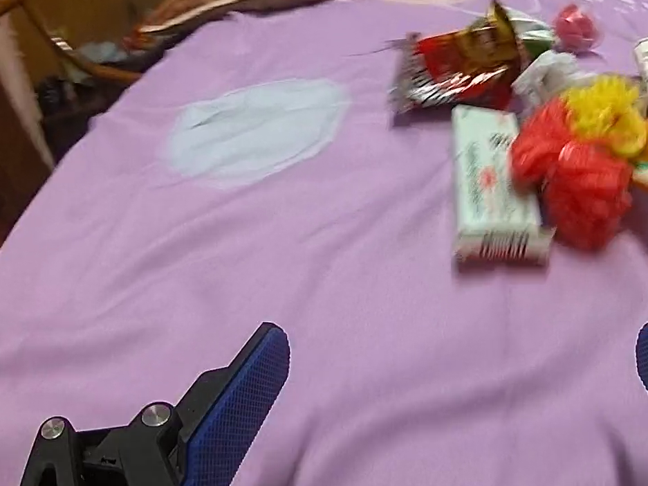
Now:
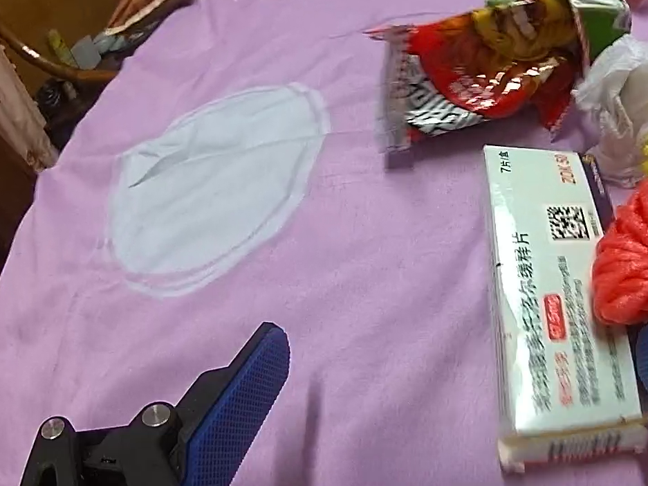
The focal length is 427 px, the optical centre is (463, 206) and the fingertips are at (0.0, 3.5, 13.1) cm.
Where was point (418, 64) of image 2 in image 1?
[421, 60]
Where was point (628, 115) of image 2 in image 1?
[547, 95]
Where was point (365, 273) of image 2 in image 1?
[372, 174]
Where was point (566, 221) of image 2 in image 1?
[499, 140]
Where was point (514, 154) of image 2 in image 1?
[473, 110]
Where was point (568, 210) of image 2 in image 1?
[501, 136]
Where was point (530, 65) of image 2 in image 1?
[489, 69]
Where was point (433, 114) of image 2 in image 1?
[426, 92]
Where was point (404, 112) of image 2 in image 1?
[408, 89]
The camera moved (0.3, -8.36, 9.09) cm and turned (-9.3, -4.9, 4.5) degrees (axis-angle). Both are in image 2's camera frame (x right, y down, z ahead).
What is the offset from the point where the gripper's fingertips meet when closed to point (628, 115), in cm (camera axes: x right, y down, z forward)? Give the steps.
Match in image 1: (547, 95)
Lens distortion: large, but it mostly cancels out here
With the camera's turn undone = (547, 95) rotated by (9.3, 4.9, -4.5) degrees = (579, 5)
Parallax in y = 5 - 115 = -110 px
Pixels from centre = 5 - 206 = -201 px
Depth = (focal length * move down - pixels from centre * move ahead) / parallax = (427 * (-8.36) - (-201) * 9.09) / (-110) = (-3569.72 - (-1827.09)) / (-110) = -1742.63 / (-110) = 15.8 cm
Right of the camera: about 6.6 cm
Down from the camera: about -3.6 cm
From the fingertips = (right, down, depth) - fingertips = (6.6, -3.6, 15.8) - (0.0, 3.5, 13.1) = (6.6, -7.1, 2.7) cm
Between the fingers? no
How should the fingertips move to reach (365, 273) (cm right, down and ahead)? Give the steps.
Match in image 1: (372, 174)
Lens distortion: small
With the camera's turn undone = (372, 174) rotated by (9.3, 4.9, -4.5) degrees = (403, 110)
Parallax in y = 110 - 273 = -163 px
Pixels from centre = 110 - 206 = -96 px
Depth = (focal length * move down - pixels from centre * move ahead) / parallax = (427 * (-8.36) - (-96) * 9.09) / (-163) = (-3569.72 - (-872.64)) / (-163) = -2697.08 / (-163) = 16.5 cm
Right of the camera = (x - centre x) * depth / focal length = (365 - 463) * 16.5 / 427 = -3.8 cm
Down from the camera = (y - centre y) * depth / focal length = (273 - 206) * 16.5 / 427 = 2.6 cm
From the fingertips = (right, down, depth) - fingertips = (-3.8, 2.6, 16.5) - (0.0, 3.5, 13.1) = (-3.8, -0.9, 3.4) cm
Between the fingers? no
